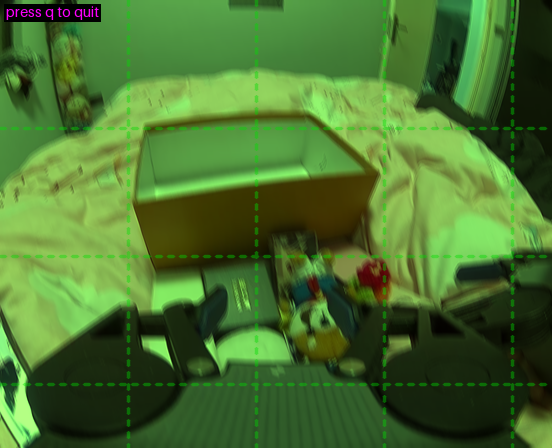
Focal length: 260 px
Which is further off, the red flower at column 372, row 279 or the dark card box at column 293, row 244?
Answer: dark card box
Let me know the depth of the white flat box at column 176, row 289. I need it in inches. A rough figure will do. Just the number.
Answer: 10
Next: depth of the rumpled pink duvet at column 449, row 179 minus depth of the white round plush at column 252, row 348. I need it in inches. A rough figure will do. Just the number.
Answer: 4
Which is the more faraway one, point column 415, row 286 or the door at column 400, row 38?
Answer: door at column 400, row 38
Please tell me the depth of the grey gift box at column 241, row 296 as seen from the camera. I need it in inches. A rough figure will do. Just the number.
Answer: 11
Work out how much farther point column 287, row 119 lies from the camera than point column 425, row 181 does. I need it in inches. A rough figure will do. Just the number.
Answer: 4
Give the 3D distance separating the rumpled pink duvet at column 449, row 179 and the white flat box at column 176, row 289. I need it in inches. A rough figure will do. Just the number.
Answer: 16
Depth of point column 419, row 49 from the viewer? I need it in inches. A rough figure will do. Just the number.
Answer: 65
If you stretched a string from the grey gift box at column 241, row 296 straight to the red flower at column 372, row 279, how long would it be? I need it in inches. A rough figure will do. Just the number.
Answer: 5
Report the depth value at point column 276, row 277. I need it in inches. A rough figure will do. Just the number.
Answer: 12
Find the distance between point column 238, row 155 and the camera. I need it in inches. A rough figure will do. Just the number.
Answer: 18
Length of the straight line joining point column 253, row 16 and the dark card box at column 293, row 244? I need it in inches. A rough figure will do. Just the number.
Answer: 80
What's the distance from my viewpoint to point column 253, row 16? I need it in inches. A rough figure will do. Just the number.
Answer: 57
